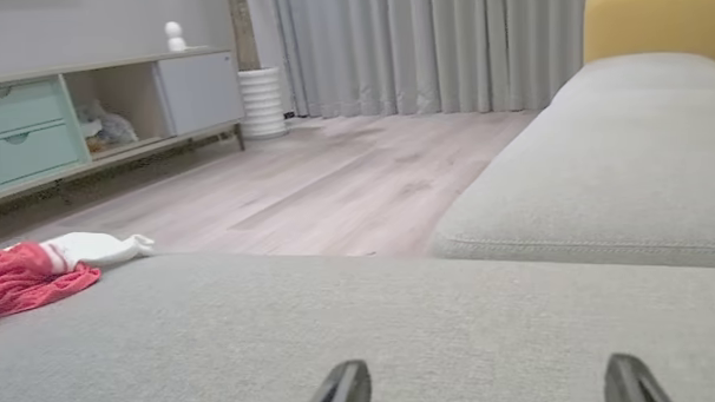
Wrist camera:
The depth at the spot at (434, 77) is 400 cm.
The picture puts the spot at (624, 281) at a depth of 39 cm.
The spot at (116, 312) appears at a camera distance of 47 cm.
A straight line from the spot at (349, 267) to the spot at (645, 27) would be 259 cm long.
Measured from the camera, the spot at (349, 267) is 52 cm away.
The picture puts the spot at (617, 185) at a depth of 68 cm.
